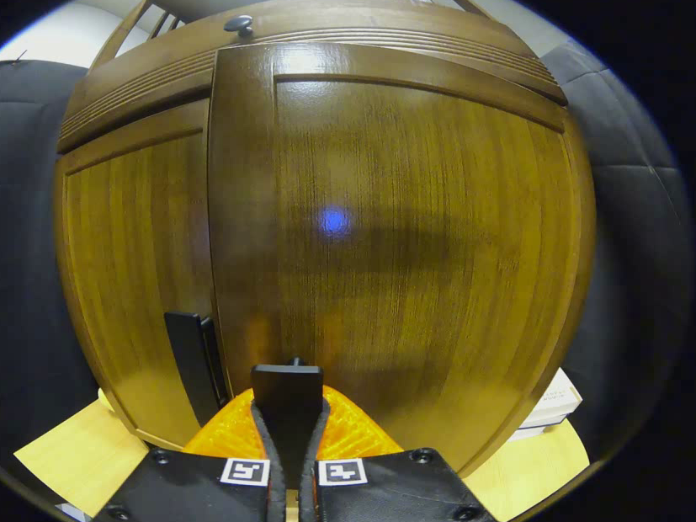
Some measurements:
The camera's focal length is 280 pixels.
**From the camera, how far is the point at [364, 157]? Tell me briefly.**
The point at [364, 157] lies at roughly 11.8 cm from the camera.

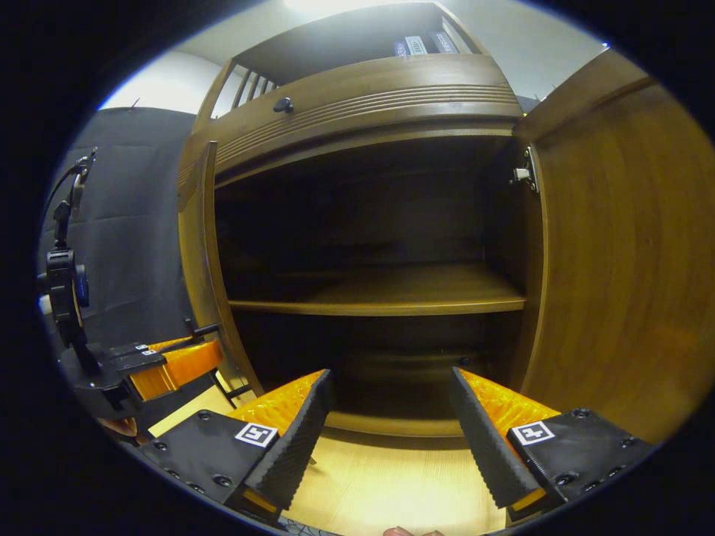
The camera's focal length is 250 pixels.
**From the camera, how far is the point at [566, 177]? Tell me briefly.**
The point at [566, 177] lies at roughly 12.1 cm from the camera.

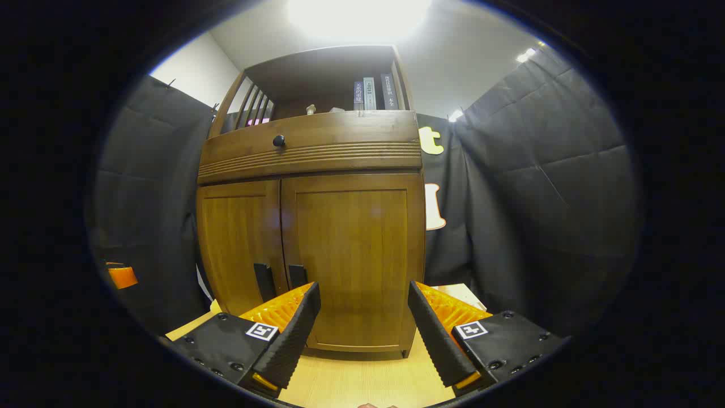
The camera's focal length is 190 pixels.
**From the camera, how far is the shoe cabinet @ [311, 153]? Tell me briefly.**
The shoe cabinet @ [311, 153] lies at roughly 33.8 cm from the camera.

